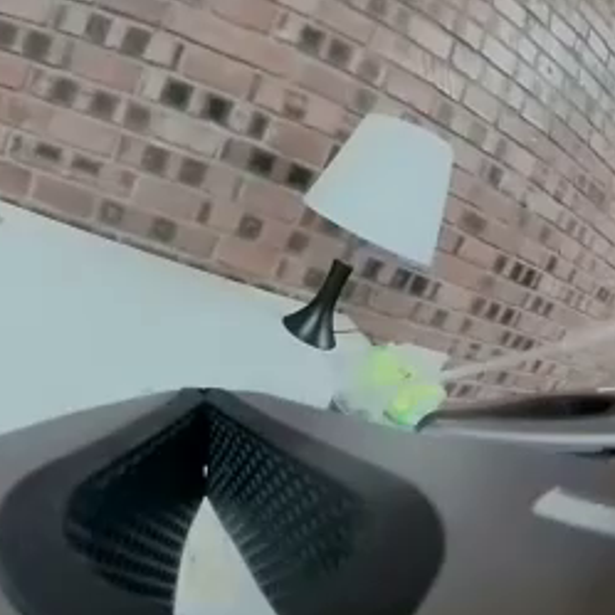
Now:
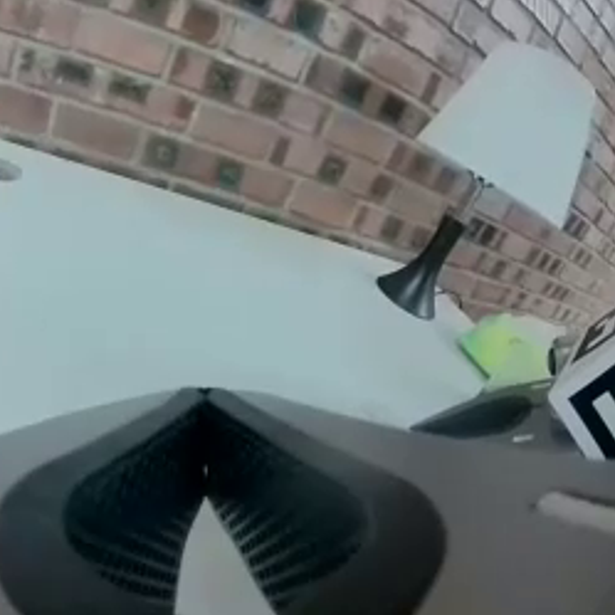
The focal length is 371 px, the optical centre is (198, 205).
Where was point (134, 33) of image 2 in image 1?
[90, 126]
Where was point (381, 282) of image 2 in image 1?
[286, 321]
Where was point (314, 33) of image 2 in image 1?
[225, 121]
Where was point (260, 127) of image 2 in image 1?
[187, 193]
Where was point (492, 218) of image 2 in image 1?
[420, 269]
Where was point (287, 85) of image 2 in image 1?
[206, 161]
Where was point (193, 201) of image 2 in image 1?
[136, 251]
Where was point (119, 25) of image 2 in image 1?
[80, 120]
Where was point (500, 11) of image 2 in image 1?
[396, 86]
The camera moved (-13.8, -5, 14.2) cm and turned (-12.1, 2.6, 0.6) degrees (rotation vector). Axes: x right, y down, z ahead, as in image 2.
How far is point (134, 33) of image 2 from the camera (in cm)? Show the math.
Same point in image 1: (90, 126)
Lens distortion: too large to triangulate
Depth by eye ≈ 43.1 cm
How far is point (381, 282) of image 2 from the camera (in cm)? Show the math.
Same point in image 1: (286, 321)
Lens distortion: too large to triangulate
Depth by eye ≈ 48.9 cm
